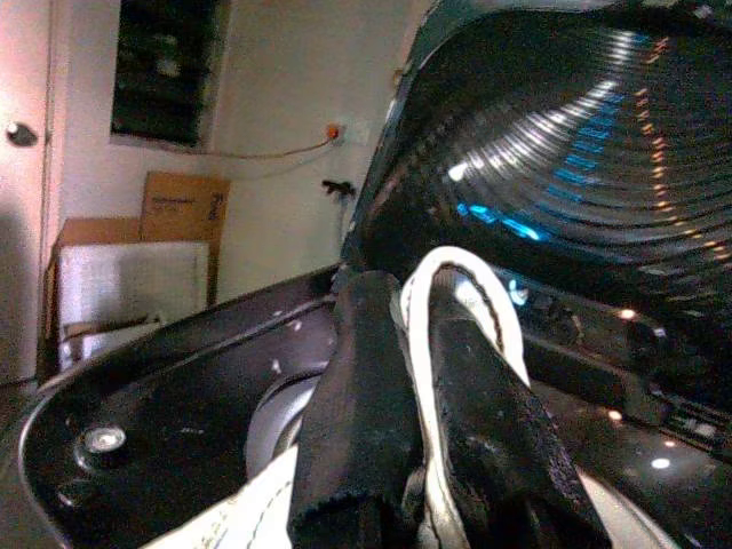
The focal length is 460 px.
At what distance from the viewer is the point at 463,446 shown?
0.058m

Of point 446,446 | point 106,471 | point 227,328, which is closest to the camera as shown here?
point 446,446

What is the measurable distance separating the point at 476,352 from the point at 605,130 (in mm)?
480

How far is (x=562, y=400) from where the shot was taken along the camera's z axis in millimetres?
479

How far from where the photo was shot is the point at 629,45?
0.446m

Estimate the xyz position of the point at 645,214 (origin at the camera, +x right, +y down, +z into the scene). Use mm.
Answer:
(265, -52, 438)

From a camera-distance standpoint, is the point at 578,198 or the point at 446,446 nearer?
the point at 446,446

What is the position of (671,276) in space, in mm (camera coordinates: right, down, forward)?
(279, 6, 420)

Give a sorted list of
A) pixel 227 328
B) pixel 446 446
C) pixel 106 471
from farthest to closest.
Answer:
pixel 227 328 > pixel 106 471 > pixel 446 446

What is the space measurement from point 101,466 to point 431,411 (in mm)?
314

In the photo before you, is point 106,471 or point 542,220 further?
point 542,220

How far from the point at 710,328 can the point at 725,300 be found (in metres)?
0.028

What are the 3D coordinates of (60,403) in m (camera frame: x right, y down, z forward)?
(-0.206, 0.090, 0.308)

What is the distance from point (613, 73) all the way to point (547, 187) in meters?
0.126

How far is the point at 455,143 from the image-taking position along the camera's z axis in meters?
0.517

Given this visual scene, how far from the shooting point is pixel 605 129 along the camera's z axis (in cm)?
46.4

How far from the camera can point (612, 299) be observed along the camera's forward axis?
44.7cm

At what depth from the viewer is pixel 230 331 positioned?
1.454 feet

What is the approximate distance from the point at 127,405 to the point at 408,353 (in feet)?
1.138

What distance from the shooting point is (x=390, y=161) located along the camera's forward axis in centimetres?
54.0

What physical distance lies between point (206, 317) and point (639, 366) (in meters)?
0.412

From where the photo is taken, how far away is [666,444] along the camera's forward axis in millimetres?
436

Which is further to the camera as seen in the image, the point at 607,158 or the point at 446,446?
the point at 607,158
